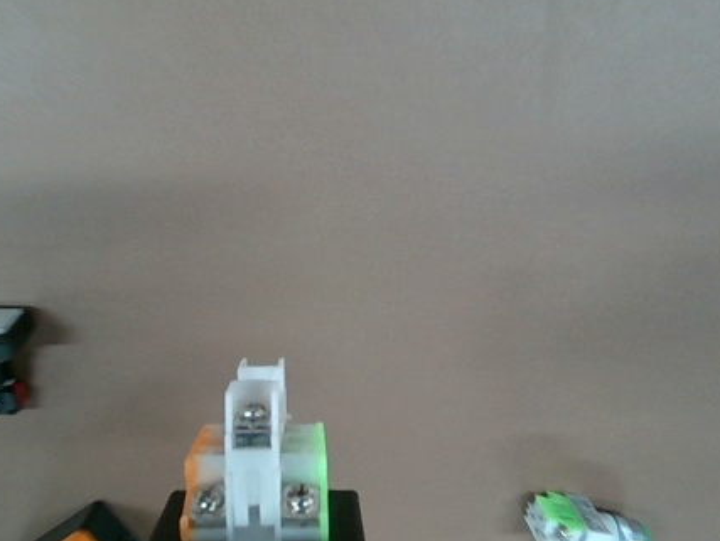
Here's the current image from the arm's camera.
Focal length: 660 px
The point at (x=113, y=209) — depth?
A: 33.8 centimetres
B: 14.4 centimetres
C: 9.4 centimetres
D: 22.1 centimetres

A

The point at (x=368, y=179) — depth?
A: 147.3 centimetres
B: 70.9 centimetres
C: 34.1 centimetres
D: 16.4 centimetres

C

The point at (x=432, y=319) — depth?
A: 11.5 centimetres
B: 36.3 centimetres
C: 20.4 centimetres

B

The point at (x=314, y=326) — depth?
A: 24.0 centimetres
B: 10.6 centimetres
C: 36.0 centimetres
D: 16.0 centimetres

C

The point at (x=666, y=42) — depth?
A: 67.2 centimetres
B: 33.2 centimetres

B

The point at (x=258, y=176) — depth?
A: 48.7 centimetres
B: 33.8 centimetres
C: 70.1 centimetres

B

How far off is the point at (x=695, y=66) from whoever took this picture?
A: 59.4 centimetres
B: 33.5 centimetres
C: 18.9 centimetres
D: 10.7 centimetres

B

